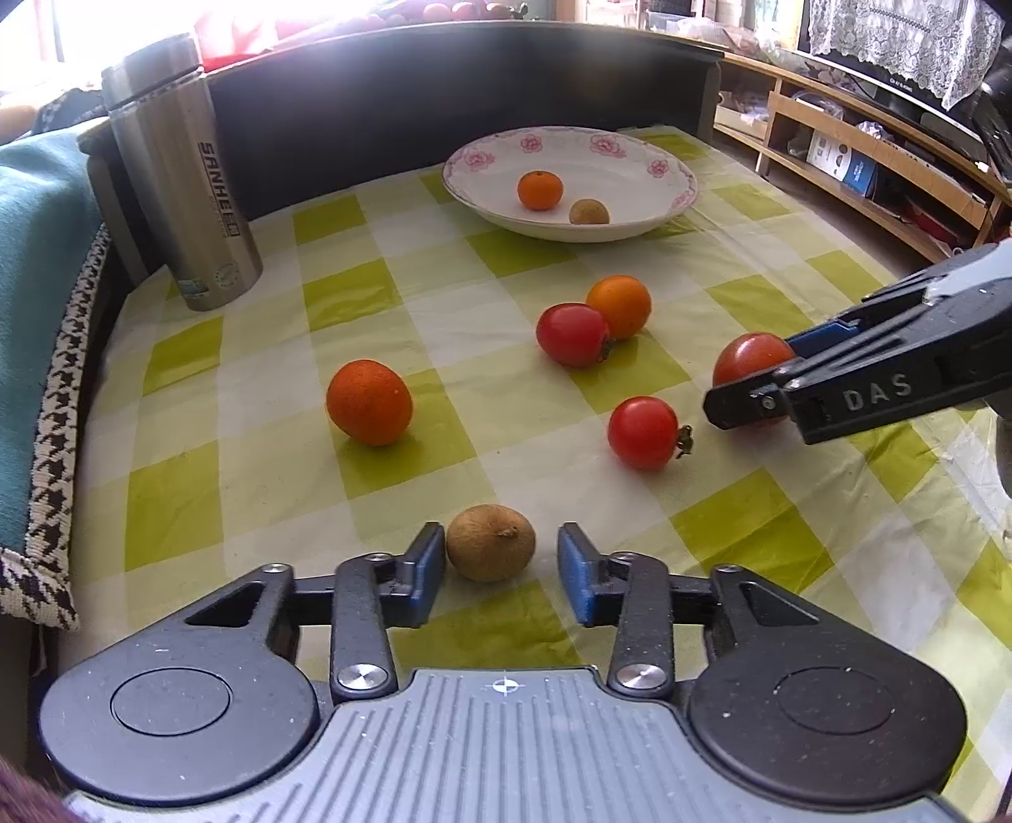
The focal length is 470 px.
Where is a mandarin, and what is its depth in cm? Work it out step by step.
Location: (369, 402)
Endpoints: (333, 375), (406, 430)
Span in pixels = √((406 − 333)² + (430 − 375)²) = 91 px
Real span ≈ 3.6 cm
Distance from the camera = focal length × real span / span in pixels = 470 × 3.6 / 91 = 18.6 cm
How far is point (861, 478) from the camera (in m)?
0.175
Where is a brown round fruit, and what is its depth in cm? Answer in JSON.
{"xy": [490, 542], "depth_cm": 13.9}
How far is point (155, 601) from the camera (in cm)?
14.3
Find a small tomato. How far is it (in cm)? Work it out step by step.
Location: (642, 432)
Endpoints: (628, 398), (666, 464)
Span in pixels = √((666 − 628)² + (464 − 398)²) = 76 px
Real span ≈ 3.0 cm
Distance from the camera = focal length × real span / span in pixels = 470 × 3.0 / 76 = 18.6 cm
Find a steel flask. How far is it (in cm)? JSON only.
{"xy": [184, 177], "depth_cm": 19.8}
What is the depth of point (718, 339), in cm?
23.4
